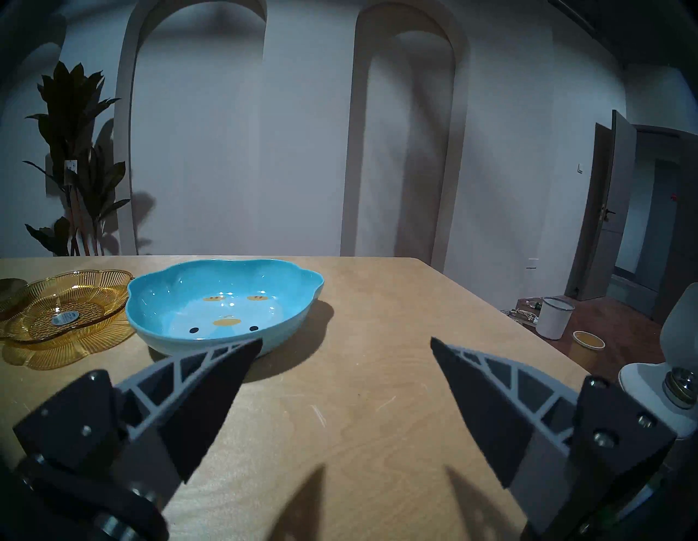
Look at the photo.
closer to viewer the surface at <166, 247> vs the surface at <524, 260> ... the surface at <166, 247>
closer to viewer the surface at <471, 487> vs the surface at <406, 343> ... the surface at <471, 487>
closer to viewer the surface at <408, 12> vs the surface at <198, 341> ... the surface at <198, 341>
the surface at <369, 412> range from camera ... 211 millimetres
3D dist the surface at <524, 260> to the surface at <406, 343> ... 2318 millimetres
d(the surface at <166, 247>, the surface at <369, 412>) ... 1827 millimetres
